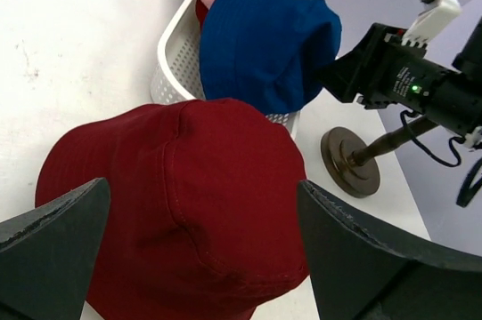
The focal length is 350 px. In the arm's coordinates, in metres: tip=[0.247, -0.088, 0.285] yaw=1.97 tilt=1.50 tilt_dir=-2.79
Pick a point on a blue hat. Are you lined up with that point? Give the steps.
Blue hat: pixel (265, 41)
Spot straight below the gripper: (60, 293)
Error right in the image ≈ 0.142 m
Error up in the image ≈ 0.294 m
Image right, in the arm's axes = (cos(yaw), sin(yaw)) = (cos(1.97), sin(1.97)) = (-0.389, 0.921)
Image up, in the arm's axes = (-sin(yaw), cos(yaw)) = (-0.921, -0.389)
Move = error right * image right + error up * image up = 0.142 * (-0.389, 0.921) + 0.294 * (-0.921, -0.389) = (-0.326, 0.016) m
Goal = tip + move = (0.247, -0.088) + (-0.326, 0.016) = (-0.079, -0.072) m
Length of the move = sqrt((-0.326)^2 + 0.016^2) = 0.326 m
Lined up (within 0.02 m)? 0.326 >= 0.02, so no
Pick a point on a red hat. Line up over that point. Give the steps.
Red hat: pixel (202, 245)
Spot straight below the gripper: (60, 293)
Error right in the image ≈ 0.037 m
Error up in the image ≈ -0.003 m
Image right, in the arm's axes = (cos(yaw), sin(yaw)) = (cos(1.97), sin(1.97)) = (-0.389, 0.921)
Image up, in the arm's axes = (-sin(yaw), cos(yaw)) = (-0.921, -0.389)
Move = error right * image right + error up * image up = 0.037 * (-0.389, 0.921) + (-0.003) * (-0.921, -0.389) = (-0.012, 0.035) m
Goal = tip + move = (0.247, -0.088) + (-0.012, 0.035) = (0.235, -0.053) m
Length of the move = sqrt((-0.012)^2 + 0.035^2) = 0.037 m
Already lined up (within 0.02 m)? 0.037 >= 0.02, so no
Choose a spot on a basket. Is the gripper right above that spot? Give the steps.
Basket: pixel (176, 83)
Spot straight below the gripper: (60, 293)
Error right in the image ≈ 0.059 m
Error up in the image ≈ 0.239 m
Image right, in the arm's axes = (cos(yaw), sin(yaw)) = (cos(1.97), sin(1.97)) = (-0.389, 0.921)
Image up, in the arm's axes = (-sin(yaw), cos(yaw)) = (-0.921, -0.389)
Move = error right * image right + error up * image up = 0.059 * (-0.389, 0.921) + 0.239 * (-0.921, -0.389) = (-0.243, -0.039) m
Goal = tip + move = (0.247, -0.088) + (-0.243, -0.039) = (0.004, -0.127) m
Length of the move = sqrt((-0.243)^2 + (-0.039)^2) = 0.246 m
Lined up (within 0.02 m)? 0.246 >= 0.02, so no
